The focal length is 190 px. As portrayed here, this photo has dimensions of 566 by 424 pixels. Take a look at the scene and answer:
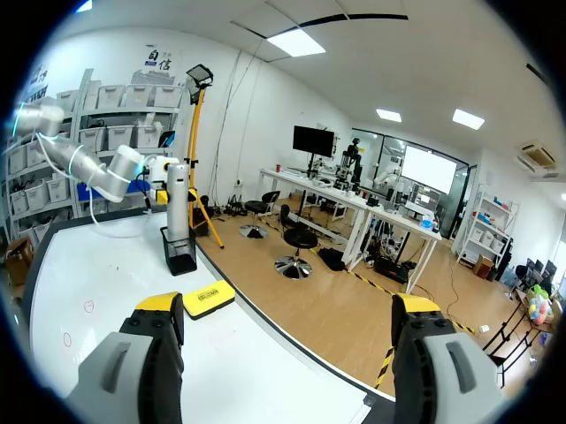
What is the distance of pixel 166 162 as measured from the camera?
387 mm

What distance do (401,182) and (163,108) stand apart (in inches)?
123.77

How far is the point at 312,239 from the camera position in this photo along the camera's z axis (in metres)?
1.636

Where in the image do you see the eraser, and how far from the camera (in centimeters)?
[209, 299], 31.4 centimeters

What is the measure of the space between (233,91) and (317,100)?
2.267 m

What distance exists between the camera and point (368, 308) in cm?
138.6

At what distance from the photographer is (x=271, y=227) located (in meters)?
2.619

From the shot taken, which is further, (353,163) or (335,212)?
(353,163)

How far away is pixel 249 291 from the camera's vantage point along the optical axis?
4.579ft

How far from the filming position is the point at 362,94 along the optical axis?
10.043 ft

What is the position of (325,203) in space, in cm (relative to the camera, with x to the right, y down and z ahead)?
(77.4, -25.7, 372.3)

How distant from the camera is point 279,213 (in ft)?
10.545

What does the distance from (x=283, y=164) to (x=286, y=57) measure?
6.857ft

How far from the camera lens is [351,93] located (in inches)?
123.99

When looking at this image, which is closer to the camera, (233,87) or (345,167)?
(233,87)

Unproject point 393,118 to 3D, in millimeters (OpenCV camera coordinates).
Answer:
(2678, -2459, 3673)

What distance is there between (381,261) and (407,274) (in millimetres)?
387

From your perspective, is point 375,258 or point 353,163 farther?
point 353,163
